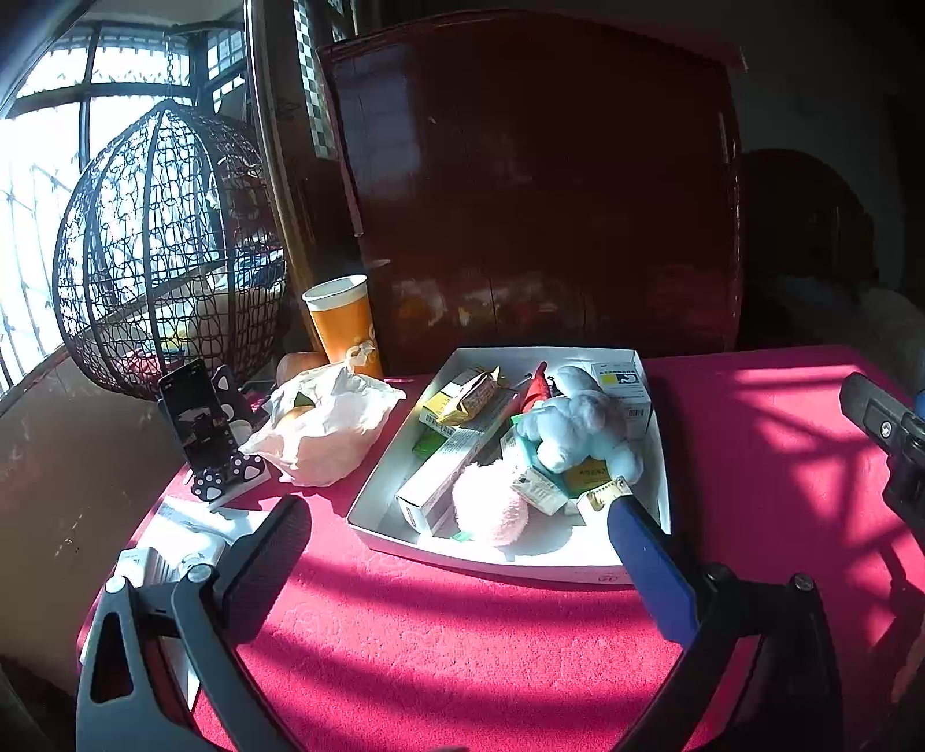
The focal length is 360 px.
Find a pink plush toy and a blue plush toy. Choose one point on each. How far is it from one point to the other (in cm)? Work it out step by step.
Pink plush toy: pixel (492, 503), depth: about 26.2 cm
Blue plush toy: pixel (579, 427), depth: about 25.9 cm
Gap across the image: about 8.8 cm
Depth gap = 26.2 - 25.9 = 0.3 cm
Straight-line distance = sqrt(gap across the image^2 + depth gap^2) = sqrt(8.8^2 + 0.3^2) = 8.8 cm
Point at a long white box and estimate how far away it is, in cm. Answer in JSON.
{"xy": [445, 474], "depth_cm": 29.3}
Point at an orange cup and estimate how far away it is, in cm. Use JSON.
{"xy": [345, 327], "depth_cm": 41.6}
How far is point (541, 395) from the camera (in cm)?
37.0
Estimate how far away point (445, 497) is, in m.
0.289
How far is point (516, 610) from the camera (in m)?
0.219
